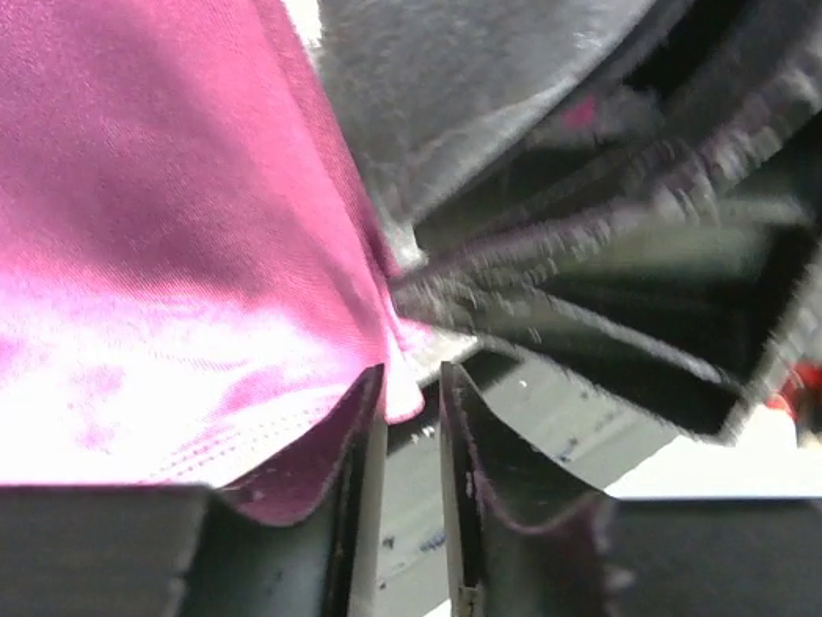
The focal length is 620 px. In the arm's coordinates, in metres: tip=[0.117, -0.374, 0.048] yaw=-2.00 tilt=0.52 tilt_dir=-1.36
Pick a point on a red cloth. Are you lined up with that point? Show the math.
Red cloth: at (149, 262)
Spot straight below the gripper: (380, 336)
Offset right in the image ≈ -0.050 m
Offset up in the image ≈ 0.035 m
Image right, in the arm's axes = (cos(yaw), sin(yaw)) = (cos(-2.00), sin(-2.00)) = (-0.416, -0.909)
Image up, in the arm's axes = (-sin(yaw), cos(yaw)) = (0.909, -0.416)
Move = offset right × image right + offset up × image up = -0.050 × (-0.416, -0.909) + 0.035 × (0.909, -0.416) = (0.053, 0.031) m
Goal = tip + move = (0.117, -0.374) + (0.053, 0.031) = (0.170, -0.343) m
Length of the move = √(0.053² + 0.031²) = 0.061 m
Lined up (within 0.02 m)? 0.061 ≥ 0.02, so no
